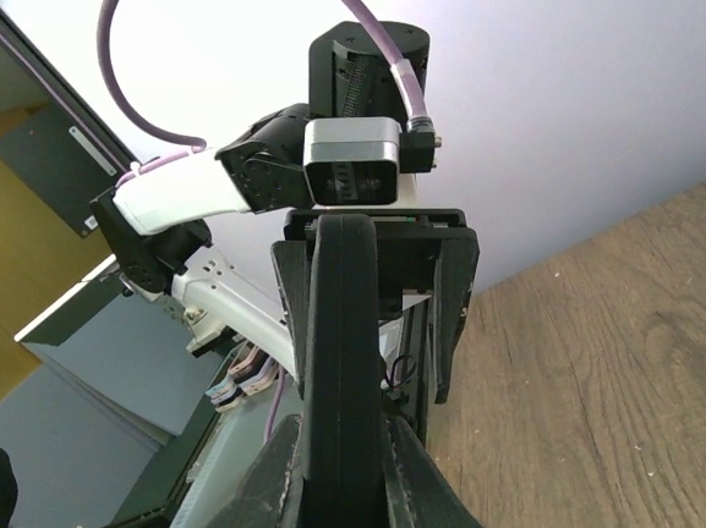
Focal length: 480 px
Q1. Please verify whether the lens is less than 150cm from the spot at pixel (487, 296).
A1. yep

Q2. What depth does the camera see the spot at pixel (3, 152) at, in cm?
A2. 87.4cm

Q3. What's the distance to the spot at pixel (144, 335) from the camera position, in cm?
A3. 347.2cm

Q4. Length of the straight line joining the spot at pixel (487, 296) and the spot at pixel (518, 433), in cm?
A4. 27.8cm

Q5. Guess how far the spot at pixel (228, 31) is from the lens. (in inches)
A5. 27.0in

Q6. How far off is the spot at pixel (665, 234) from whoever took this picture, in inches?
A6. 23.1in

